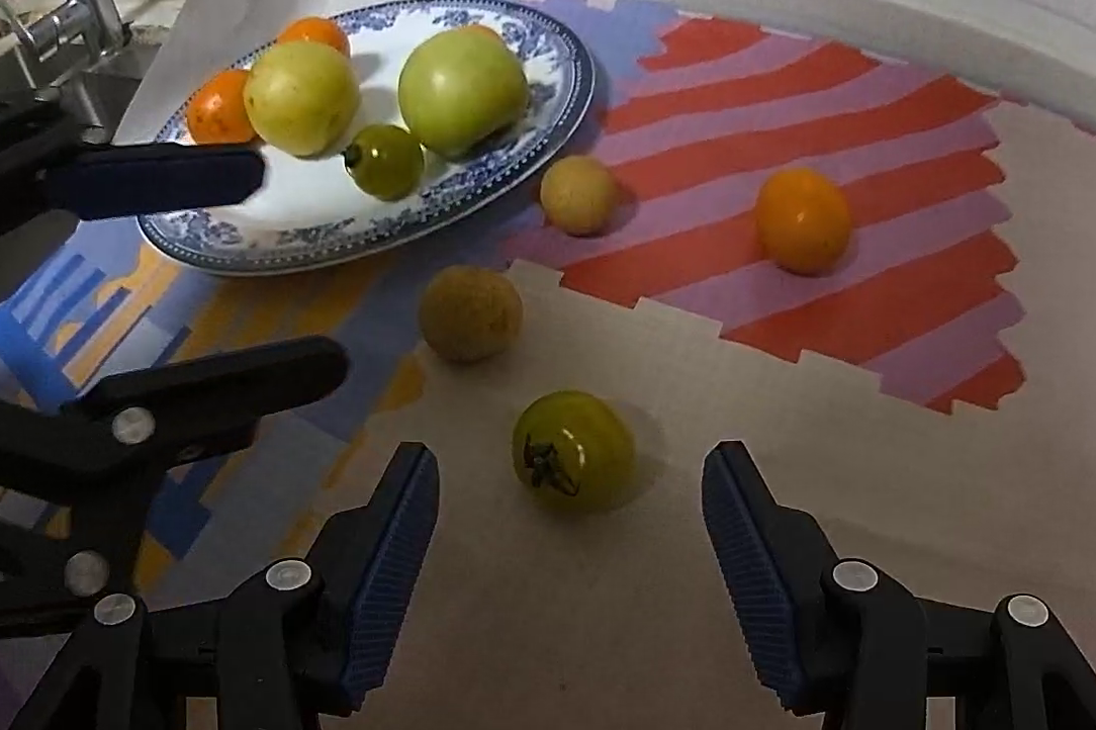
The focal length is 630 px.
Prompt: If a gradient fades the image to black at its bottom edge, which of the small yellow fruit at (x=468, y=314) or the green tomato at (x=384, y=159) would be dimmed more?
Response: the small yellow fruit

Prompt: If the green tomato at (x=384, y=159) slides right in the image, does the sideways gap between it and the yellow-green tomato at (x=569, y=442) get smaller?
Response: yes

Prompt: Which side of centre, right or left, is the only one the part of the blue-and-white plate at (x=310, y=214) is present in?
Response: left

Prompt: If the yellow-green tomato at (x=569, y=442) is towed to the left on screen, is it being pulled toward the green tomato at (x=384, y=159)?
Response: yes

